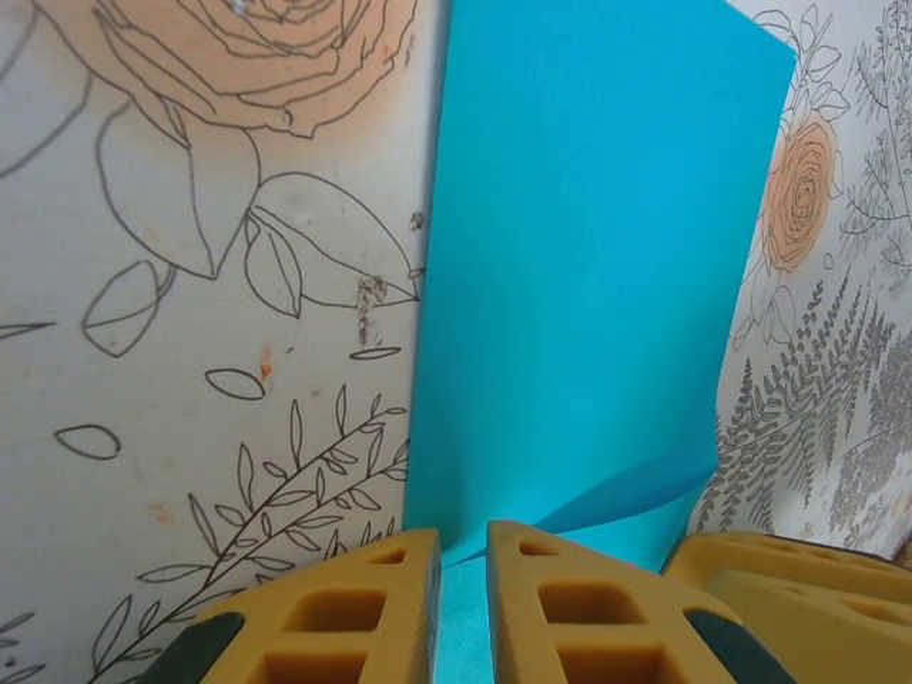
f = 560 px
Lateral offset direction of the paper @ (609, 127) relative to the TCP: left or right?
right
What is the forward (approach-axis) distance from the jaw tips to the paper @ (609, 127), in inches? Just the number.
1.2
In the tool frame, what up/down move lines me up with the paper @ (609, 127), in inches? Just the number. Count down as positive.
-2.5
